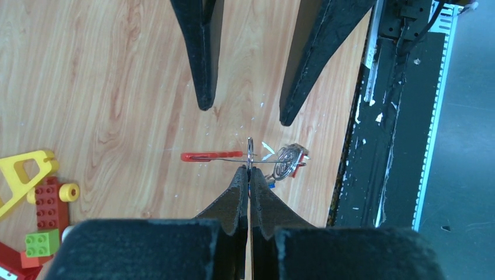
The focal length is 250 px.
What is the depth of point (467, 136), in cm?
39.0
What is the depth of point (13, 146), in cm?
39.5
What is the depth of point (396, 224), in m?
0.39
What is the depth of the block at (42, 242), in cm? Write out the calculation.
Real span ~ 3.5 cm
Edge pixels: (41, 230), (44, 256)
Span in the image = sqrt((44 - 41)**2 + (256 - 230)**2) = 26 px
Distance from the camera = focal length * real span / span in the image = 250 * 3.5 / 26 = 33.7 cm
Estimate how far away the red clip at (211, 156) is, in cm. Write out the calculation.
Real span ~ 9.5 cm
Edge pixels: (181, 158), (242, 155)
Span in the image = sqrt((242 - 181)**2 + (158 - 155)**2) = 61 px
Distance from the camera = focal length * real span / span in the image = 250 * 9.5 / 61 = 38.9 cm
